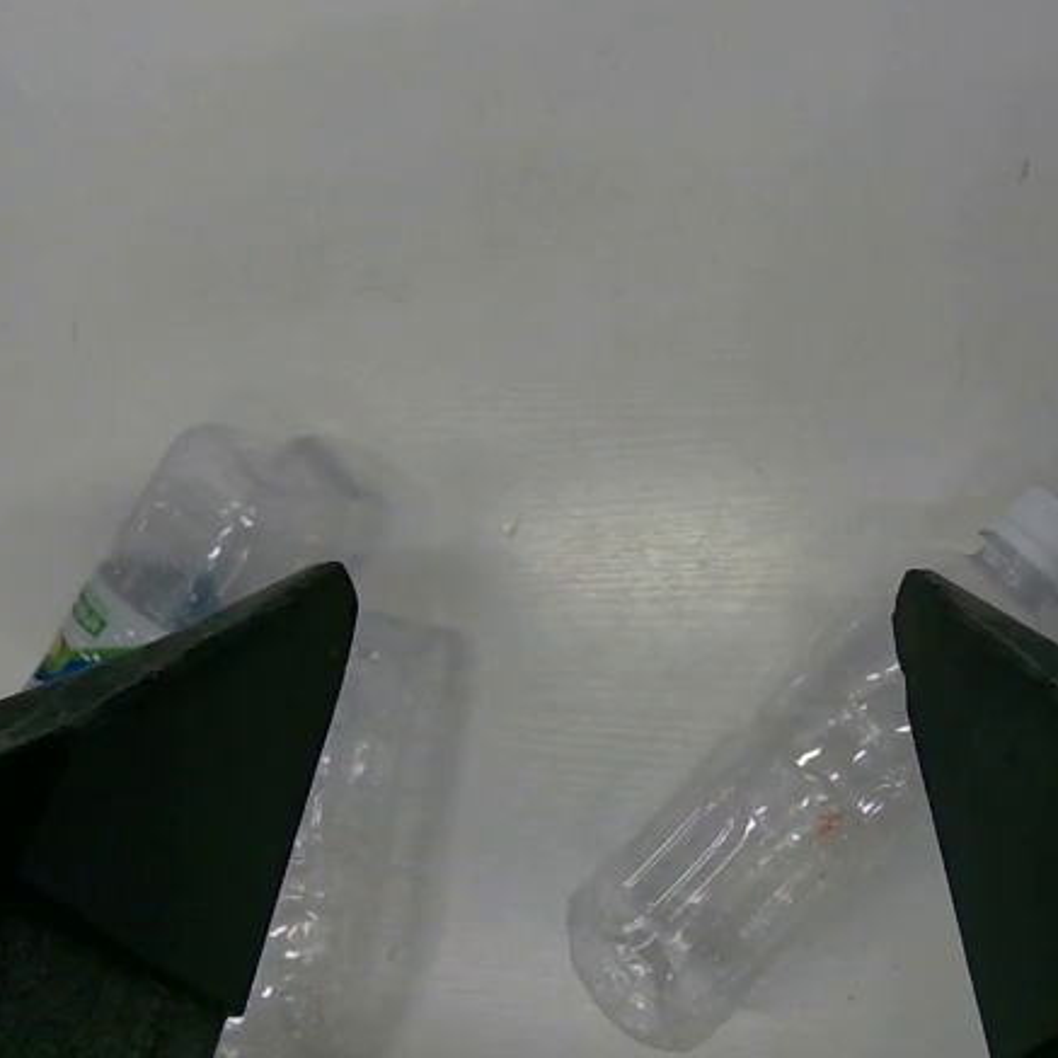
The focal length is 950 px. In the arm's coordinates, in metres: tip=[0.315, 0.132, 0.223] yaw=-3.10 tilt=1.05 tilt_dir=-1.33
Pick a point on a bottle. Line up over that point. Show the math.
Bottle: pixel (792, 809)
Spot straight below the gripper: (826, 602)
Gap right in the image ≈ -0.013 m
Gap up in the image ≈ -0.073 m
Image right, in the arm's axes = (cos(yaw), sin(yaw)) = (cos(-3.10), sin(-3.10)) = (-0.999, -0.042)
Image up, in the arm's axes = (-sin(yaw), cos(yaw)) = (0.042, -0.999)
Move = gap right × image right + gap up × image up = -0.013 × (-0.999, -0.042) + (-0.073) × (0.042, -0.999) = (0.010, 0.073) m
New position = tip + move = (0.315, 0.132) + (0.010, 0.073) = (0.325, 0.205) m
Length of the move = √(0.010² + 0.073²) = 0.074 m
Already lined up (within 0.02 m)? 0.074 ≥ 0.02, so no
